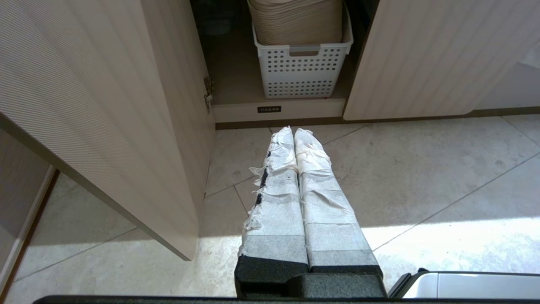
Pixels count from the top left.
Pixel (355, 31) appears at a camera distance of 0.82 metres.
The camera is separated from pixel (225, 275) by 0.68 metres.
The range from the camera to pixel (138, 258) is 0.70 metres.
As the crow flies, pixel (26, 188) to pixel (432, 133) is 1.21 metres.
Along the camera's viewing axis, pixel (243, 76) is 0.93 metres out.
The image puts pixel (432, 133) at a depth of 0.90 metres.
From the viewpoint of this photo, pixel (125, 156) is 0.34 metres away.
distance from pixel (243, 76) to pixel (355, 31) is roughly 0.38 metres
